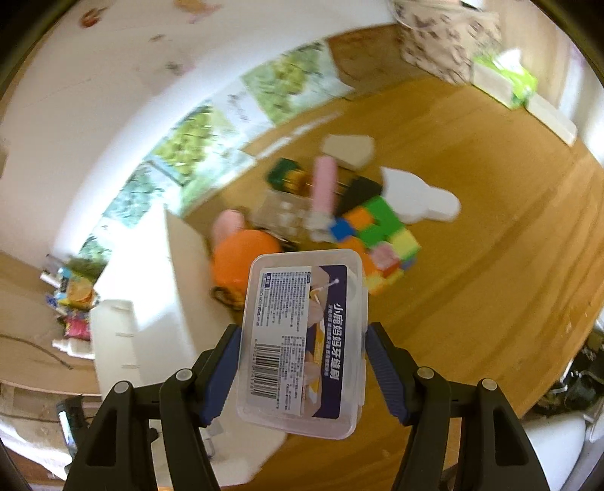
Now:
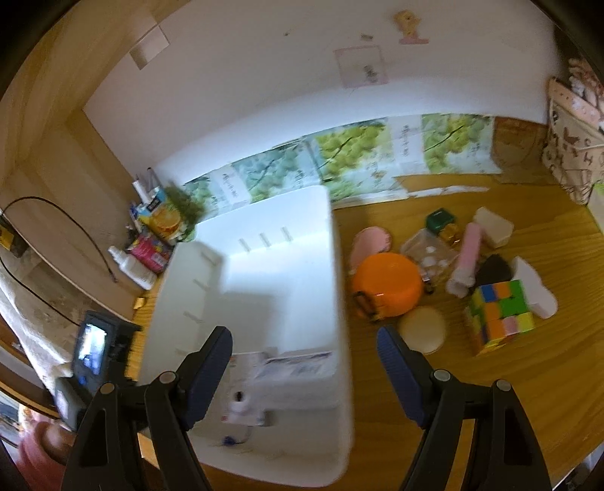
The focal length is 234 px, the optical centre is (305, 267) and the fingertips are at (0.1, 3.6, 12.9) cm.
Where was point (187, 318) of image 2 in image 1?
[125, 369]
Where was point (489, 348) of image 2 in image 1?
[378, 285]
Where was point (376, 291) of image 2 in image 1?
[229, 279]
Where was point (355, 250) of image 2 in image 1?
[216, 241]
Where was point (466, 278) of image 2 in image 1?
[324, 221]
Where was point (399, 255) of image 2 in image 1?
[249, 229]
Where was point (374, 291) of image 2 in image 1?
[226, 280]
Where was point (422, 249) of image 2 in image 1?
[276, 210]
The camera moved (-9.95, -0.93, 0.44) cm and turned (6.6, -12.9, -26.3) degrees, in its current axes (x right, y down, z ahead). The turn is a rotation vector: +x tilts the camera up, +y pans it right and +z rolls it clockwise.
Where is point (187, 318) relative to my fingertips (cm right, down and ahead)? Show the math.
In image 1: (125, 369)
Lens distortion: too large to triangulate
Estimated depth: about 31.4 cm
Right of the camera: about -17.9 cm
Down from the camera: about 7.7 cm
From the fingertips = (right, down, depth) - fingertips = (-17.9, 7.7, 31.4) - (0.1, 3.6, 12.9) = (-18.0, 4.1, 18.5) cm
Is that point where the fingertips would close? no
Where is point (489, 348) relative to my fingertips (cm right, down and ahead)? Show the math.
In image 1: (378, 285)
Lens distortion: too large to triangulate
Estimated depth: about 16.7 cm
Right of the camera: about 18.2 cm
Down from the camera: about 8.0 cm
From the fingertips = (right, down, depth) - fingertips = (18.2, 8.0, 16.7) - (0.1, 3.6, 12.9) = (18.1, 4.4, 3.8) cm
Is that point where the fingertips would close? no
